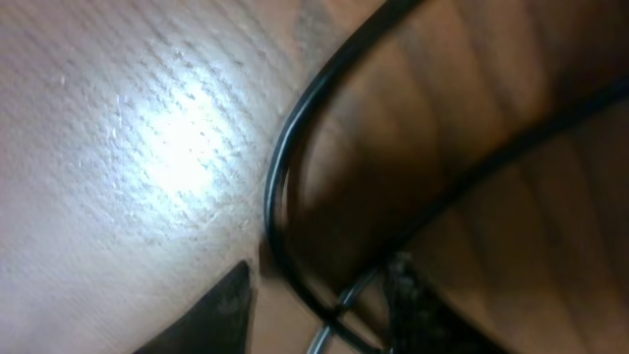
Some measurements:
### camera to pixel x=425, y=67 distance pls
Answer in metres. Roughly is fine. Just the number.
0.07

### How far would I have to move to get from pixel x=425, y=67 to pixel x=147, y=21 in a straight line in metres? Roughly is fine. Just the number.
0.07

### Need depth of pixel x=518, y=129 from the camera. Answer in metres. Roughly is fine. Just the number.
0.08

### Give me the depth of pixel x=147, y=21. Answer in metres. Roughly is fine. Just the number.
0.08

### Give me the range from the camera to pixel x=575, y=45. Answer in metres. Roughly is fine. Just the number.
0.07

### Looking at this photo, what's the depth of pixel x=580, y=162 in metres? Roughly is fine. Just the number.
0.08

